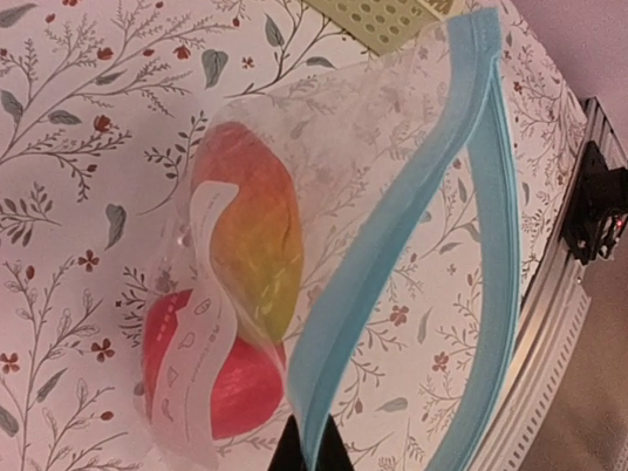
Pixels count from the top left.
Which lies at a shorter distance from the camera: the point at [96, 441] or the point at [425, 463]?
point at [96, 441]

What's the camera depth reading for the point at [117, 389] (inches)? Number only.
8.3

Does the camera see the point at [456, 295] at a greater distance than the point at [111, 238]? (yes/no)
Yes

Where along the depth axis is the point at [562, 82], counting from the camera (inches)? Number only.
19.4

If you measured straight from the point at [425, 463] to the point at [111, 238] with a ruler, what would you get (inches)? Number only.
12.1

